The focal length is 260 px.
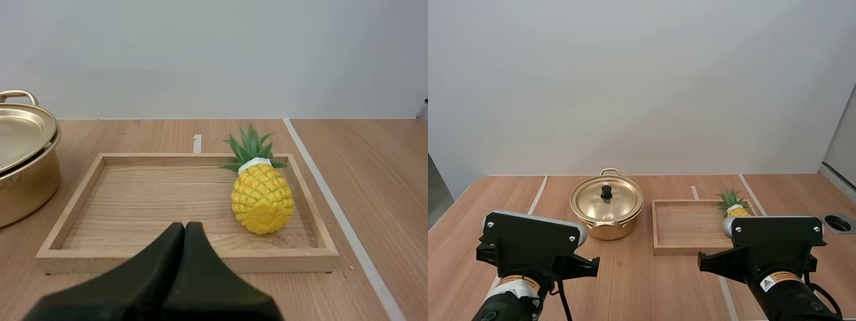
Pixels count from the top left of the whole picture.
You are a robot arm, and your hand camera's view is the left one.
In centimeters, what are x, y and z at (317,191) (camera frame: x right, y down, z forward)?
(13.0, 3.6, 32.8)

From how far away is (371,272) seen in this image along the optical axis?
0.778 feet

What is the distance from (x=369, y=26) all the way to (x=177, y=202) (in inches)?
15.79

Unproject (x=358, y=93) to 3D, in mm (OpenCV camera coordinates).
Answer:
(261, -128, 471)

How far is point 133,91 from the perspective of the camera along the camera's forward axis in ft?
1.50

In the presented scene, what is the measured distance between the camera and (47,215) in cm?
28.9

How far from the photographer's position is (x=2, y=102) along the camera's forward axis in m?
0.35

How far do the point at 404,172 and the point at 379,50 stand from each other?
21.2 centimetres

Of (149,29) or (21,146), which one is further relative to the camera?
(149,29)

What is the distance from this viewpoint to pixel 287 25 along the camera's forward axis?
1.312 feet

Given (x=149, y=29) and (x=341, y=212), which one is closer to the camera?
(x=341, y=212)

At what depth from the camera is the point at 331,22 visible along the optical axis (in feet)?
1.31

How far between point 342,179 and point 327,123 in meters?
0.17

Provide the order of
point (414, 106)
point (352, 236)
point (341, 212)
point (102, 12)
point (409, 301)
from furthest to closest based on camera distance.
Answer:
point (414, 106) > point (102, 12) > point (341, 212) > point (352, 236) > point (409, 301)

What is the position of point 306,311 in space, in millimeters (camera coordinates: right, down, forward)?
(74, 120, 209)

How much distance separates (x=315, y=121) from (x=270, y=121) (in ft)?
0.28

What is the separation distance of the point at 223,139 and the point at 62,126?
0.29m

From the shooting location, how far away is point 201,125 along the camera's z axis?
0.47 m

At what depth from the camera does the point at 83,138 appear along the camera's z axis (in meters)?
0.43

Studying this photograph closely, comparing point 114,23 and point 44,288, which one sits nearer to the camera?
point 44,288

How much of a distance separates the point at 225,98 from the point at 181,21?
0.14m

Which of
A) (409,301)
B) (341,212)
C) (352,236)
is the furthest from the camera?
(341,212)

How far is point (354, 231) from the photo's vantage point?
0.907ft
